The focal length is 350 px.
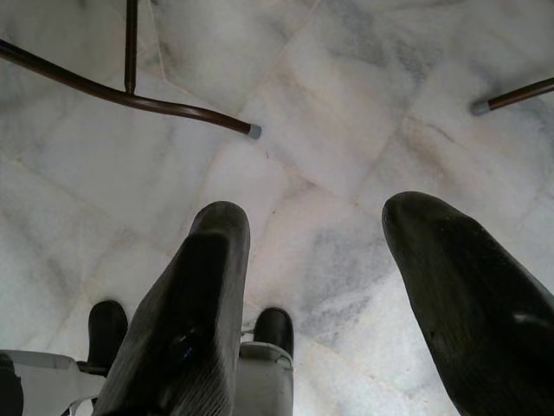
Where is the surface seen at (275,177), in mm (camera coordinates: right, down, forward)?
(-2, -53, 669)

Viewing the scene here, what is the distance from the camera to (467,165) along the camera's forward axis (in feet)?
2.153

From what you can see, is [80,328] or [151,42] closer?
[80,328]

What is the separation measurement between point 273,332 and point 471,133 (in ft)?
1.705

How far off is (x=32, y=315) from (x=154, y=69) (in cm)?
53.2

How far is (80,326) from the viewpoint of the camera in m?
0.649

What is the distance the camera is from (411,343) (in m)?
0.614

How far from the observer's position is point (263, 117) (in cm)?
68.7

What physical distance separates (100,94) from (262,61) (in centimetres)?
31.6

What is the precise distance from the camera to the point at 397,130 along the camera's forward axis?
67.1 centimetres

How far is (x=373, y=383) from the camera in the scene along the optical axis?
1.997 feet

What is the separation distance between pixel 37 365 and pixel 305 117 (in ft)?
1.827

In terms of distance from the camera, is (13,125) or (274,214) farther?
(13,125)

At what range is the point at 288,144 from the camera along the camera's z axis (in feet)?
2.222

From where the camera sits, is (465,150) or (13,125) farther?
(13,125)

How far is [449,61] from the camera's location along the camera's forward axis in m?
0.683

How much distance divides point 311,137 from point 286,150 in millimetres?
55

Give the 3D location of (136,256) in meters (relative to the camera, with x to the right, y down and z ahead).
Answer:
(-0.266, 0.098, 0.662)

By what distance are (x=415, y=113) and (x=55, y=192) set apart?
722mm

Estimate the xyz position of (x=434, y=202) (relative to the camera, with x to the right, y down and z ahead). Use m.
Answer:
(0.041, -0.001, 0.090)

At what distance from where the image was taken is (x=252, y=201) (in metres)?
0.665
